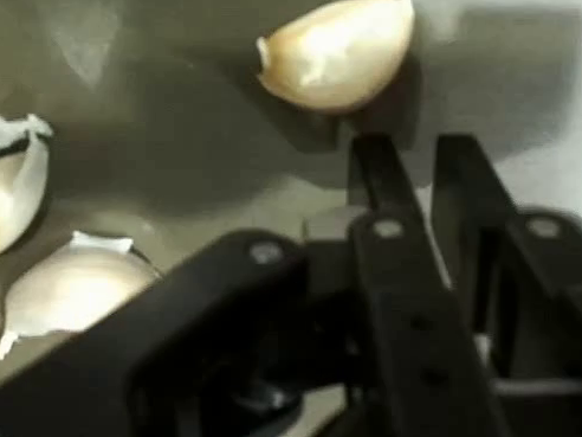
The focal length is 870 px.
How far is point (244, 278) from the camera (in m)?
0.114
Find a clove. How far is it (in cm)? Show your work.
Pixel: (338, 56)
Edges: (272, 94), (415, 17)
Size in the image = √((415 − 272)² + (94 − 17)²) = 162 px
Physical size ≈ 3.1 cm
Depth = focal length × physical size ÷ size in the image = 870 × 3.1 ÷ 162 = 16.6 cm
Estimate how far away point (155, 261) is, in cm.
19.1
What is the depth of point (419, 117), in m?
0.179
